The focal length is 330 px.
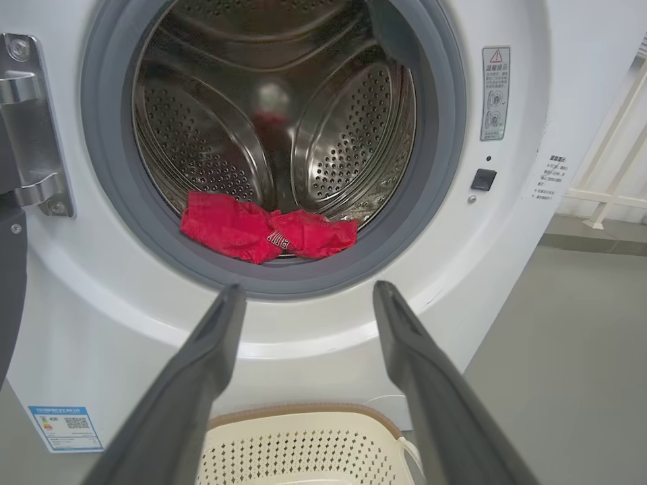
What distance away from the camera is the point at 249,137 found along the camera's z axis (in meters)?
0.618

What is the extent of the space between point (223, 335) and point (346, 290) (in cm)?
31.4

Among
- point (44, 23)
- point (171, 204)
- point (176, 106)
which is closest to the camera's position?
point (44, 23)

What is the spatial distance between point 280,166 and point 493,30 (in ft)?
1.404

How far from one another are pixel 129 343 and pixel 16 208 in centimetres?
17.7

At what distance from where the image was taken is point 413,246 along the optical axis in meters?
0.372

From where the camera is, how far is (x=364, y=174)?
2.173 feet

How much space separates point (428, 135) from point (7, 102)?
0.334m

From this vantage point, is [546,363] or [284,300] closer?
[284,300]

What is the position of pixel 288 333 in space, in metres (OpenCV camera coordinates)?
(-0.043, 0.113, 0.399)

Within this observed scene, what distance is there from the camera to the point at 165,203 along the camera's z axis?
345mm

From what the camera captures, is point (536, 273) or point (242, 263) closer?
point (242, 263)

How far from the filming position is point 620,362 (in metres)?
0.831

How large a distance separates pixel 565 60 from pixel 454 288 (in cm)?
24.3

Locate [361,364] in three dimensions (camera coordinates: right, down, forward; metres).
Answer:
(0.051, 0.162, 0.427)

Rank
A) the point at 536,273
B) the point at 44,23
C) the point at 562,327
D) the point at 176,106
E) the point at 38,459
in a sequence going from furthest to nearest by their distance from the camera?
1. the point at 536,273
2. the point at 562,327
3. the point at 176,106
4. the point at 38,459
5. the point at 44,23

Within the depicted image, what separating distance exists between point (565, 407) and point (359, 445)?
1.716ft

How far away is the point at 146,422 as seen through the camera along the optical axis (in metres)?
0.058

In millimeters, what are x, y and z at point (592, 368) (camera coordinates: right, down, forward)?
(684, 321, 798)

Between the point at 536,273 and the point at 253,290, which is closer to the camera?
the point at 253,290

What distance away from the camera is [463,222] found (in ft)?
1.194

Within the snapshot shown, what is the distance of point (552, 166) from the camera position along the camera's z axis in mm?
329

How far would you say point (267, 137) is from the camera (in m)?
0.619
